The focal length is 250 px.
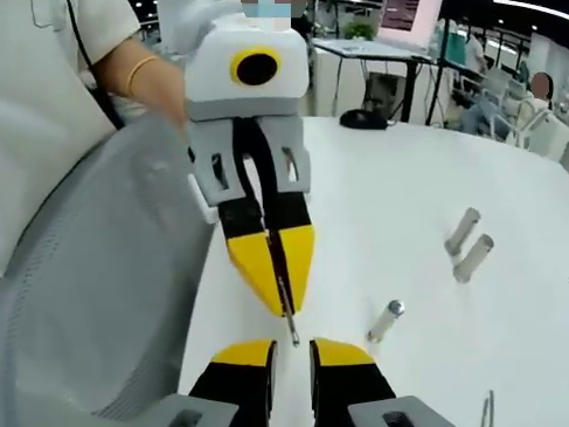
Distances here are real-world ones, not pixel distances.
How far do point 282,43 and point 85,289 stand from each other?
0.26 m

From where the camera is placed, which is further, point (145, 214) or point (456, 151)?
point (456, 151)

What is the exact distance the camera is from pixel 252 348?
0.298ft

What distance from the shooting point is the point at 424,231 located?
0.948ft

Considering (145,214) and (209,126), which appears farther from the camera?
(145,214)

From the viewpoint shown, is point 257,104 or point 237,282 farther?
point 237,282

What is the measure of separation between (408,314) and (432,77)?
2035 millimetres

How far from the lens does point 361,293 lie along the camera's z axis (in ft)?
0.77

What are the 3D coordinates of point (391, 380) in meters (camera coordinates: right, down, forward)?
(0.094, 0.143, 0.165)

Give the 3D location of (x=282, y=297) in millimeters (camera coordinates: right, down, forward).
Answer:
(-1, 44, 125)

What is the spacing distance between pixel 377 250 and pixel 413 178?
7.10 inches

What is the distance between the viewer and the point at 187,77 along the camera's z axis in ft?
0.39

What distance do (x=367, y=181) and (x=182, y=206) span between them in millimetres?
272

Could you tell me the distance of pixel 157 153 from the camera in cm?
27.8

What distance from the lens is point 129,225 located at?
9.39 inches

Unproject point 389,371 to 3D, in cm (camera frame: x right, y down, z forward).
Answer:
(9.3, 13.7, 17.1)

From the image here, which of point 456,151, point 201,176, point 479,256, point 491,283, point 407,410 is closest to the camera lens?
point 407,410

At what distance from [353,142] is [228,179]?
38.4 centimetres

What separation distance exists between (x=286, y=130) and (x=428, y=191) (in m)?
0.30

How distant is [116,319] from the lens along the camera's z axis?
20.2 cm

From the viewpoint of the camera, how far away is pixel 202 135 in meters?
0.14

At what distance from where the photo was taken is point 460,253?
25.8cm

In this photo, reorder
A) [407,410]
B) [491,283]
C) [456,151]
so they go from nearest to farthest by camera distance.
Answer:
[407,410] < [491,283] < [456,151]
